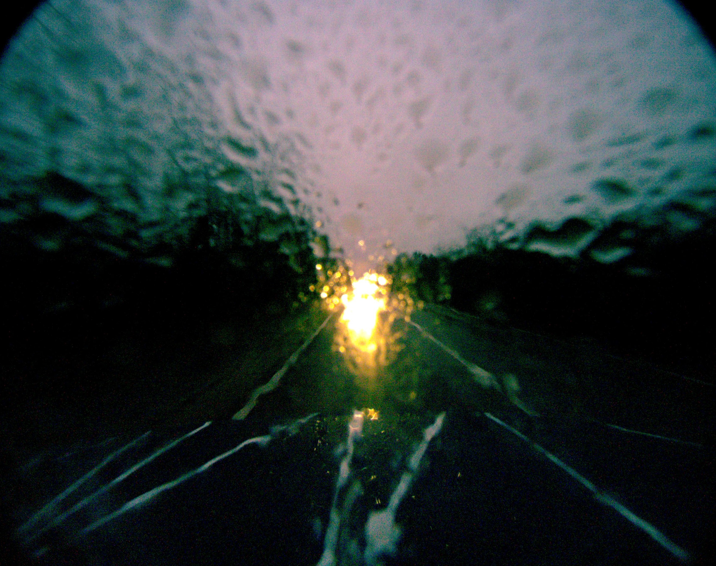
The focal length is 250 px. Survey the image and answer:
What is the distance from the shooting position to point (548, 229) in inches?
1055

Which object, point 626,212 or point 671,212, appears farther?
point 626,212

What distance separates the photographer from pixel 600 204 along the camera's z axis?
19.4m

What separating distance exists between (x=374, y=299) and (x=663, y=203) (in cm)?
2135

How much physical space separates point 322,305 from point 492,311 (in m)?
13.3

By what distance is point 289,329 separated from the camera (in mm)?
10691

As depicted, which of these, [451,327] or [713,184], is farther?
[713,184]

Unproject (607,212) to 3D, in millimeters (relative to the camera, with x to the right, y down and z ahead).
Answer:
(19122, -5643, 19424)

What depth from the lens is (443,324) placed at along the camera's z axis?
10021mm

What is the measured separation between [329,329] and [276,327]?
334cm

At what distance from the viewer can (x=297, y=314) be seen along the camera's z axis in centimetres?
1582

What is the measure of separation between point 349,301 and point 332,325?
41.3ft

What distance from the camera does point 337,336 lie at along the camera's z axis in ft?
26.3

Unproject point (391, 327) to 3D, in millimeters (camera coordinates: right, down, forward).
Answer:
(1161, 1523, 9175)

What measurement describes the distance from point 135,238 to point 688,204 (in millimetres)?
40016

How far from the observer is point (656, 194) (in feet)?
63.8

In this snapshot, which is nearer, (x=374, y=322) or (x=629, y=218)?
(x=374, y=322)

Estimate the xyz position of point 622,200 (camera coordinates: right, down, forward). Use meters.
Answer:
(20.23, -6.55, 19.36)

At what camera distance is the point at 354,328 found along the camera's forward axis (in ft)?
30.9

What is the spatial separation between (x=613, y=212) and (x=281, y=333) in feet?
83.6

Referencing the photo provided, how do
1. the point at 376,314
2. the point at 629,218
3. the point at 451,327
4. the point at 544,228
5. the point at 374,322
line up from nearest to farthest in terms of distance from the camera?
the point at 451,327 < the point at 374,322 < the point at 376,314 < the point at 629,218 < the point at 544,228

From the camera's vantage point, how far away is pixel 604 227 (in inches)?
823

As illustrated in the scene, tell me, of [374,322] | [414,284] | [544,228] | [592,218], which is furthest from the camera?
[414,284]
